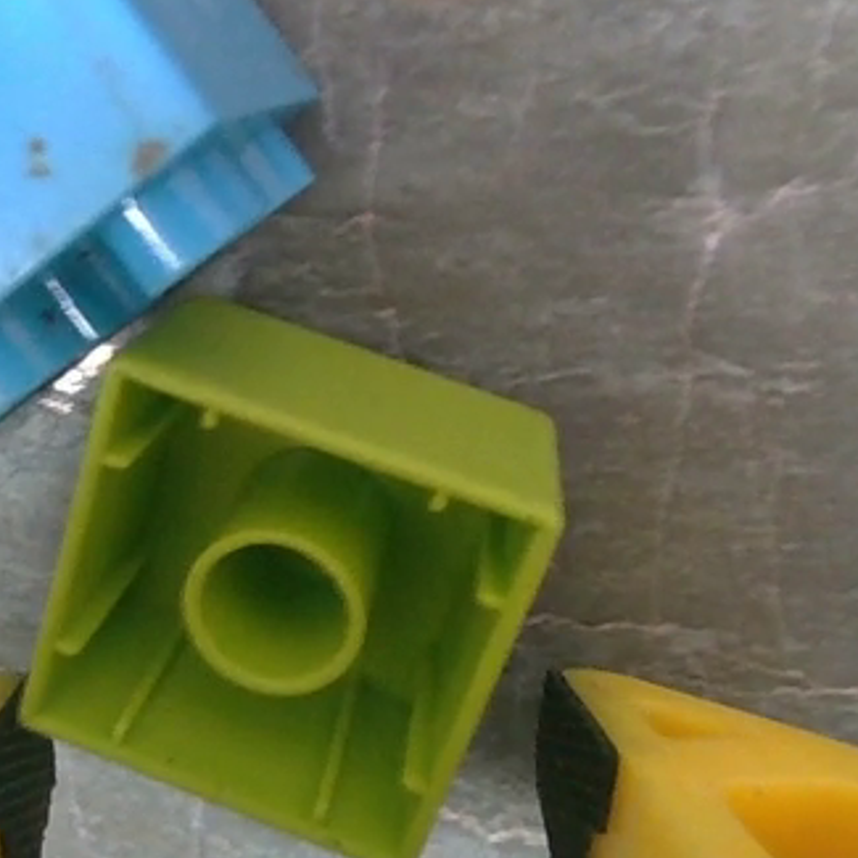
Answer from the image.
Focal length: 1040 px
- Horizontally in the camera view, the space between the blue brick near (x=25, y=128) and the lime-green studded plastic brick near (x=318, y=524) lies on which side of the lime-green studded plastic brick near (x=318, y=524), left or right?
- Left.
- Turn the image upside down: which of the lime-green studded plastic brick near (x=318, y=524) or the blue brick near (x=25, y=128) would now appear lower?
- The blue brick.
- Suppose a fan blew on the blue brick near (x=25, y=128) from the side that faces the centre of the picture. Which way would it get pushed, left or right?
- Left.
